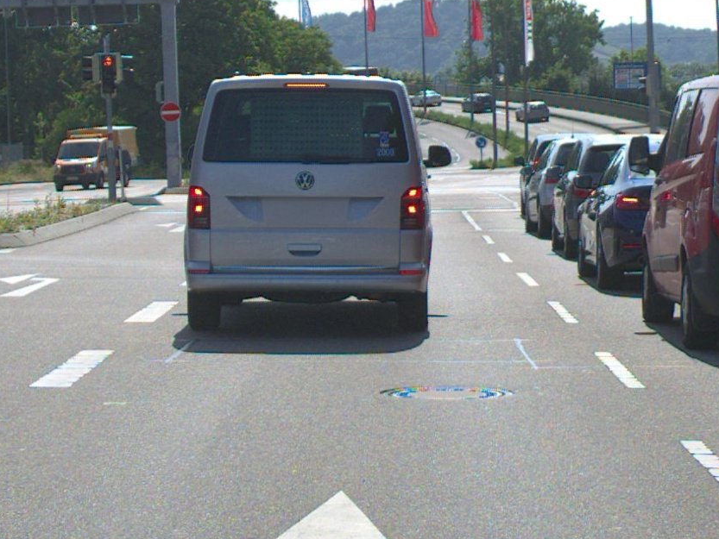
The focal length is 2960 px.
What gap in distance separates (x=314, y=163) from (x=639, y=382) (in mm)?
4364

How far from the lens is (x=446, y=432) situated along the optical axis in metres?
15.1

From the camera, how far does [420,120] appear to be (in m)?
21.6

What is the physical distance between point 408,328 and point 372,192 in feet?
5.30

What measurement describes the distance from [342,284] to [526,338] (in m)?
1.44

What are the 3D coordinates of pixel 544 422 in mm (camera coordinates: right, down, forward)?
(969, 795, 15520)

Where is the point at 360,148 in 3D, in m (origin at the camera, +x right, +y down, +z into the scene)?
(0.01, -0.88, 21.75)

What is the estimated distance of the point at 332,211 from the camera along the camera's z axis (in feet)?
70.9

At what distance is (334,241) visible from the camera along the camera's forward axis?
70.8ft

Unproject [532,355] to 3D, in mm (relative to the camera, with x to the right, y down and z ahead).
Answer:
(1170, 583, 20081)

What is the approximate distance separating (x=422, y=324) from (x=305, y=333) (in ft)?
3.05

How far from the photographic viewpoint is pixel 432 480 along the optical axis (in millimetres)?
12991

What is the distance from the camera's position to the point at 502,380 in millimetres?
18303

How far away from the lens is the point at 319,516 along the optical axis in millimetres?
11772

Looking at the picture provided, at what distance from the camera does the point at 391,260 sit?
21.6 metres

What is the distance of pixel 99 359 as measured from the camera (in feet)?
64.4
